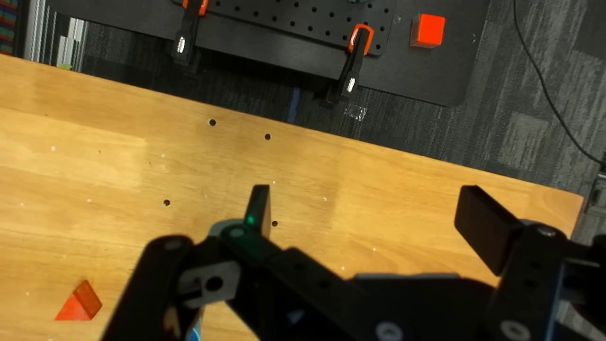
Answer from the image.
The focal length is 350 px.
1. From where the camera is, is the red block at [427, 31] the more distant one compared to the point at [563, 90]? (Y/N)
N
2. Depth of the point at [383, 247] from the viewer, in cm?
It's about 55.9 cm away.
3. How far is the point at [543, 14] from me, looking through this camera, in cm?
Estimated at 135.9 cm.
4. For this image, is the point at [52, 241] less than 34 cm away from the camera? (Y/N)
N
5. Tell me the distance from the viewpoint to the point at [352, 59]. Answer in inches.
19.6 in, roughly.
